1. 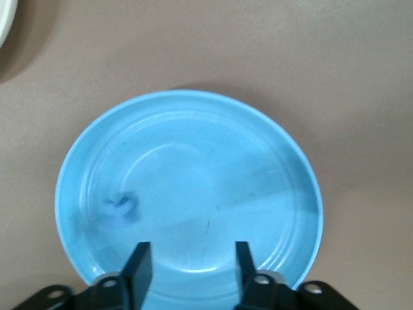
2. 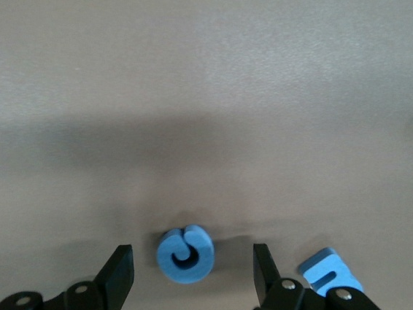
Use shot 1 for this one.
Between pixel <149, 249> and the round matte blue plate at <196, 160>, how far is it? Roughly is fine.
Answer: 81 mm.
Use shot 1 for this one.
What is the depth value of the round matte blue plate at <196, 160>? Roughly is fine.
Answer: 215 mm.
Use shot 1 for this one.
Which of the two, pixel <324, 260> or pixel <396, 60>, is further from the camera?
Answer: Pixel <324, 260>.
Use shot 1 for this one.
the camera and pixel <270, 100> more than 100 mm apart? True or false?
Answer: True.
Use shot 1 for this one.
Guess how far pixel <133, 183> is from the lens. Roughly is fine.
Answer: 223 mm.
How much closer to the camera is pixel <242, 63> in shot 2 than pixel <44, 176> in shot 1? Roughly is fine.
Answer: 90 mm.
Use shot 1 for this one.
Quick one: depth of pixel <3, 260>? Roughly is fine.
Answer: 266 mm.
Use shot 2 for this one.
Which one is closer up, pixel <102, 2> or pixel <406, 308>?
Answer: Pixel <102, 2>.
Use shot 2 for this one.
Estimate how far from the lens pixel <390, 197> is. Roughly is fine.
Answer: 160 mm.
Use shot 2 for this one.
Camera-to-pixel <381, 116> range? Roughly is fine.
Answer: 152 mm.
